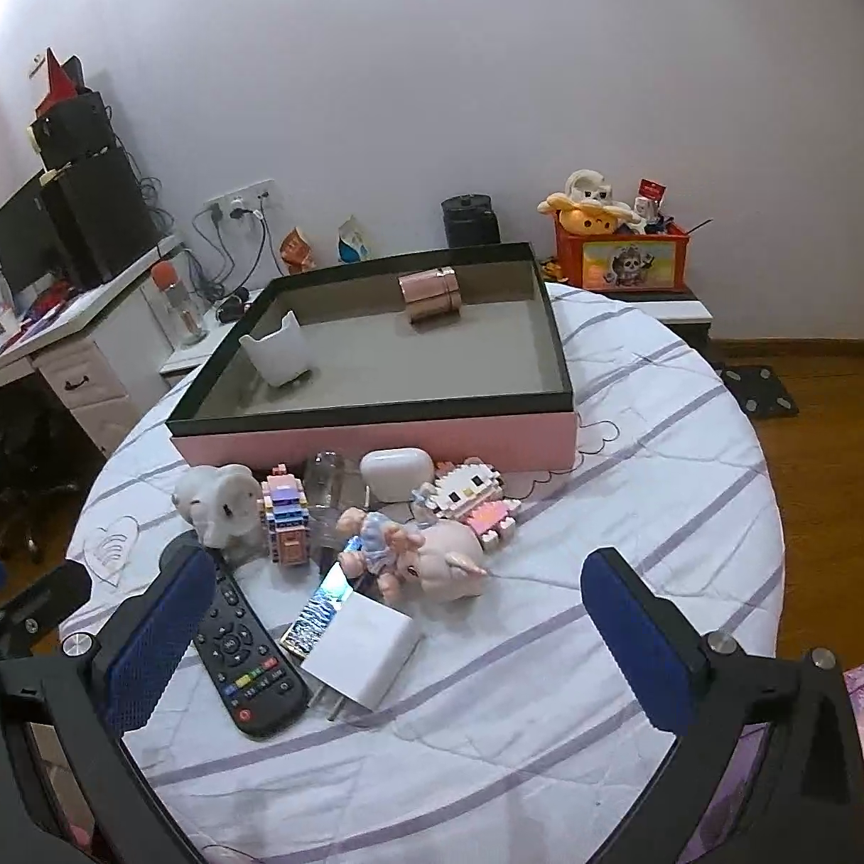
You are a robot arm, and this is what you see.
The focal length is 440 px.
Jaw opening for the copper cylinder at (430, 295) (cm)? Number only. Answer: 5.2
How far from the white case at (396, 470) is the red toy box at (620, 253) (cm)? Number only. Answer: 92.9
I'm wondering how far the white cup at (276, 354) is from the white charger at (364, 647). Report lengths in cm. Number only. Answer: 25.5
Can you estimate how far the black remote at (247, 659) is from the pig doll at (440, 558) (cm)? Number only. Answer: 11.6
